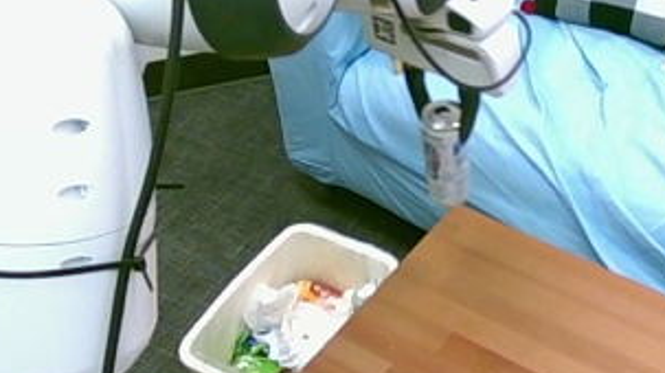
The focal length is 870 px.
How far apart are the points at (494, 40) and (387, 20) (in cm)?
15.6
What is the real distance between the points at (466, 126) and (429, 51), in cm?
10.3
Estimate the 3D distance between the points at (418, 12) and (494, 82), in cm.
16.4
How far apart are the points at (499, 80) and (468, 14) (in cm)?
8.0
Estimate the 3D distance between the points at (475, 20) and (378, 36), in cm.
17.3
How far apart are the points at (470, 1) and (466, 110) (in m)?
0.151
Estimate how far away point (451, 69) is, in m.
0.977
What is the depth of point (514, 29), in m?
0.920
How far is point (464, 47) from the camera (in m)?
0.944
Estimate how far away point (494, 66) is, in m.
0.921
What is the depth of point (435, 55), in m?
0.979
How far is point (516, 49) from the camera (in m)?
0.925
